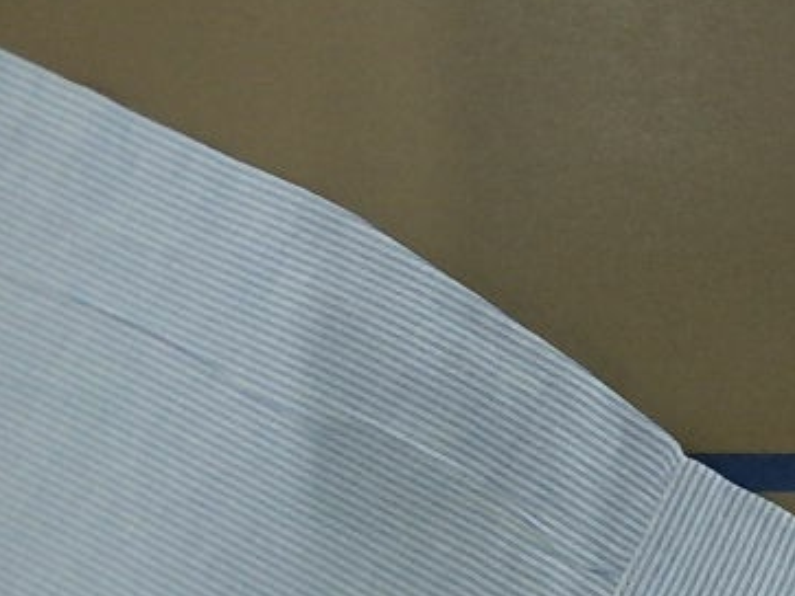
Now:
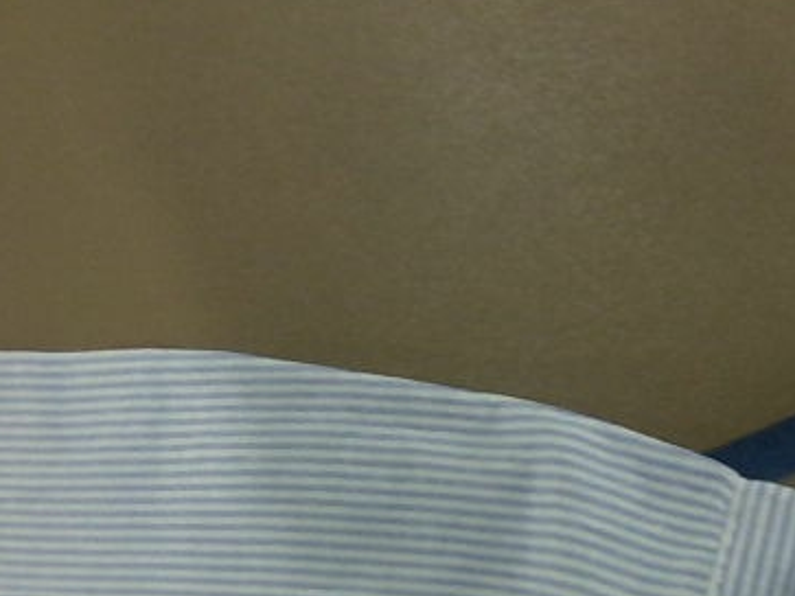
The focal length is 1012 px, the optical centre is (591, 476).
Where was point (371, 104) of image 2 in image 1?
[548, 102]
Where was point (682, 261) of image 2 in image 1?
[714, 316]
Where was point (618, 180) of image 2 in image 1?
[696, 240]
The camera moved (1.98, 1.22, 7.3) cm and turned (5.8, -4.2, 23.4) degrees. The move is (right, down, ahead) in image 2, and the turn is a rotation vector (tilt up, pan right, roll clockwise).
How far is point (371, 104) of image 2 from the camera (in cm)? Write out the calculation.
In image 1: (548, 102)
Lens distortion: small
With the camera's turn undone = (548, 102) rotated by (-5.8, 4.2, -23.4) degrees = (501, 245)
Parallax in y = 245 − 104 = 141 px
Pixels from centre = 245 − 476 = -231 px
Depth = (focal length × move down − pixels from centre × move ahead) ÷ parallax = (1012 × 1.22 − (-231) × 7.3) ÷ 141 = (1234.64 − (-1686.3)) ÷ 141 = 2920.94 ÷ 141 = 20.7 cm
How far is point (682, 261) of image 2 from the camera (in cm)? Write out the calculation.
In image 1: (714, 316)
Lens distortion: small
With the camera's turn undone = (714, 316) rotated by (-5.8, 4.2, -23.4) degrees = (733, 366)
Parallax in y = 366 − 261 = 105 px
Pixels from centre = 366 − 476 = -110 px
Depth = (focal length × move down − pixels from centre × move ahead) ÷ parallax = (1012 × 1.22 − (-110) × 7.3) ÷ 105 = (1234.64 − (-803)) ÷ 105 = 2037.64 ÷ 105 = 19.4 cm
